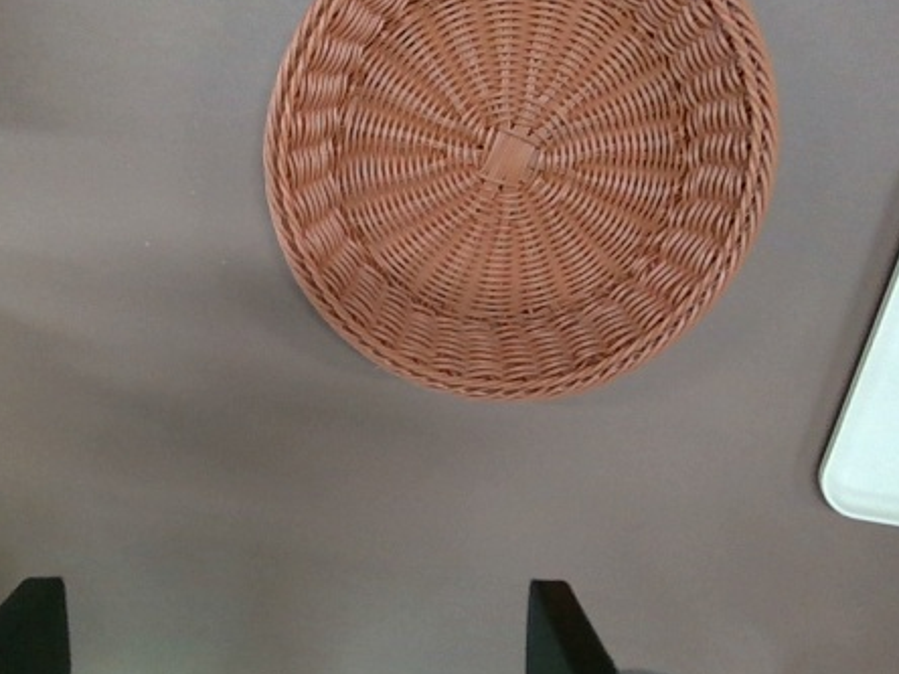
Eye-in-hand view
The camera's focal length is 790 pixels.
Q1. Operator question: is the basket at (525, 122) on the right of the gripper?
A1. yes

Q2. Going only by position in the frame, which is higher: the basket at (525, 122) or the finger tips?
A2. The basket at (525, 122).

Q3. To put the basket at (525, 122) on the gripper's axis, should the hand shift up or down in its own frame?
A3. Up.

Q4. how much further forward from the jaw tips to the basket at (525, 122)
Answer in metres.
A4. 0.345 m.

